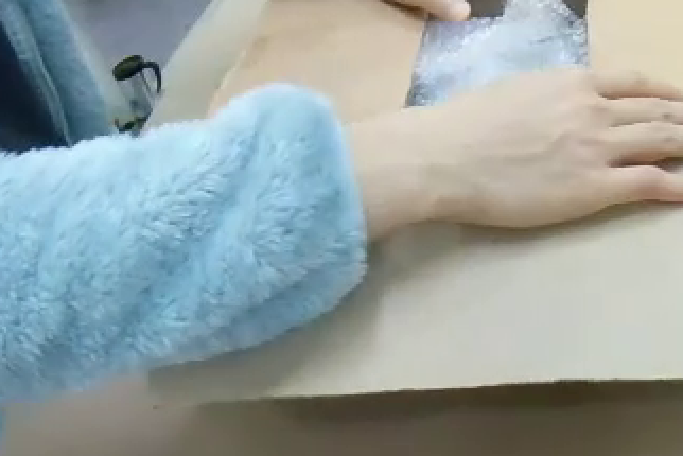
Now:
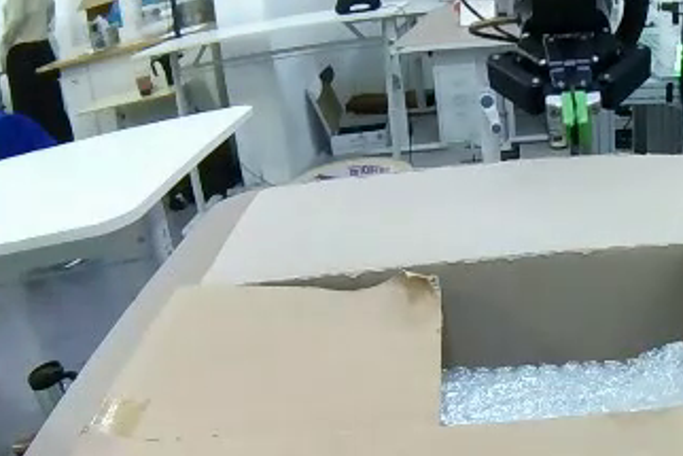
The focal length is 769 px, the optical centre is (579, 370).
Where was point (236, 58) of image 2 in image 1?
out of view
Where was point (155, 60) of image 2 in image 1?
out of view
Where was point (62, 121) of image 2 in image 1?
out of view
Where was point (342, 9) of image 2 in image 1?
out of view
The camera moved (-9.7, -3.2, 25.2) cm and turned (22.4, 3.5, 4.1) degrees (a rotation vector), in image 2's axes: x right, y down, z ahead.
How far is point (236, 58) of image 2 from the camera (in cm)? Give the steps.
Same point in image 1: out of view, so can't triangulate
Estimated depth ≈ 310.4 cm
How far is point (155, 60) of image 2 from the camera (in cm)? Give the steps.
Same point in image 1: out of view, so can't triangulate
Estimated depth ≈ 292.1 cm
